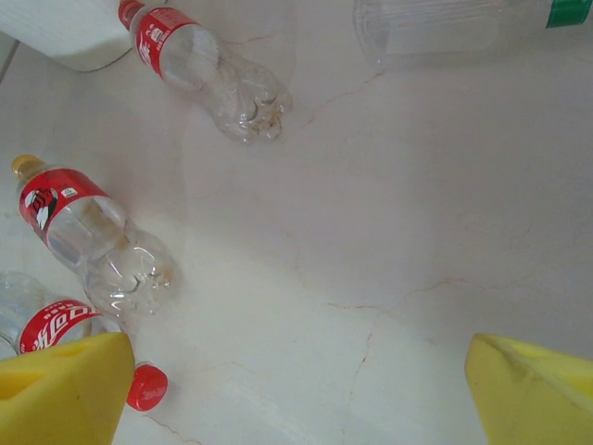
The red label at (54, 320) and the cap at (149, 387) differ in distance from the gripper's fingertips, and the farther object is the red label.
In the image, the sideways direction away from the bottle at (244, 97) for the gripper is right.
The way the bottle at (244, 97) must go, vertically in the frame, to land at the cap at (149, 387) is down.
